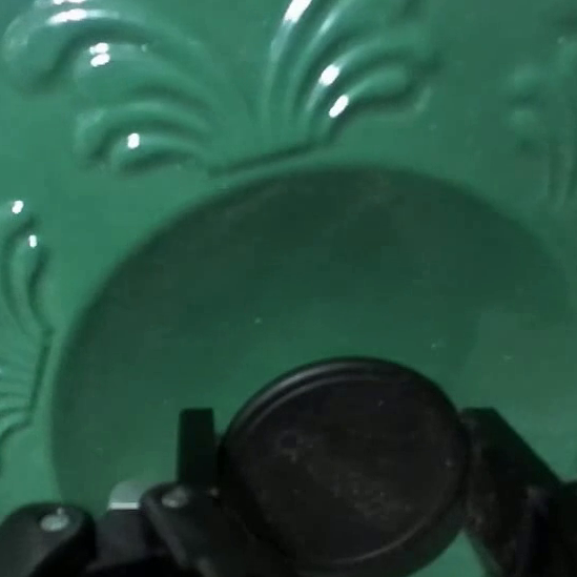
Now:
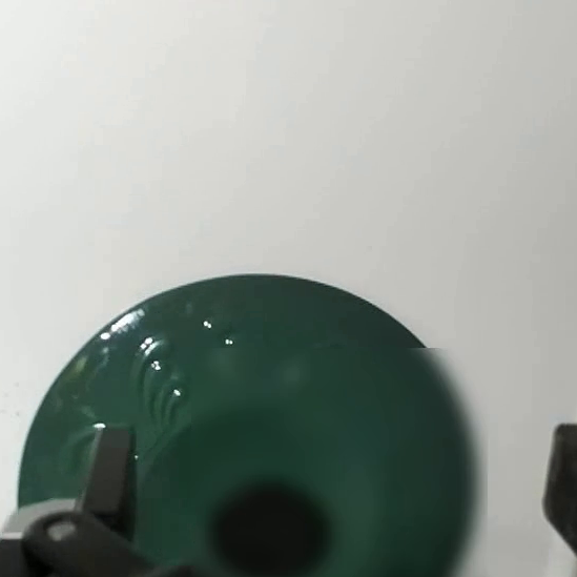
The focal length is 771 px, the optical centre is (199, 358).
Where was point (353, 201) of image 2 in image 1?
hidden
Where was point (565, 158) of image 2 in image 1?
out of view
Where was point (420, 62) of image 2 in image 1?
hidden
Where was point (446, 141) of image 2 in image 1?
hidden
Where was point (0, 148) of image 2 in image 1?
out of view
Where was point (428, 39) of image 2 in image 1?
out of view
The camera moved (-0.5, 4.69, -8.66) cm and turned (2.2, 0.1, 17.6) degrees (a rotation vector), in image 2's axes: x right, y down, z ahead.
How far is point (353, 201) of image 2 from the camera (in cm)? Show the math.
Same point in image 1: hidden, so can't triangulate
Depth by eye ≈ 36.9 cm
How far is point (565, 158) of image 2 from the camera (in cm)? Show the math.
Same point in image 1: out of view, so can't triangulate
Depth by eye ≈ 37.1 cm
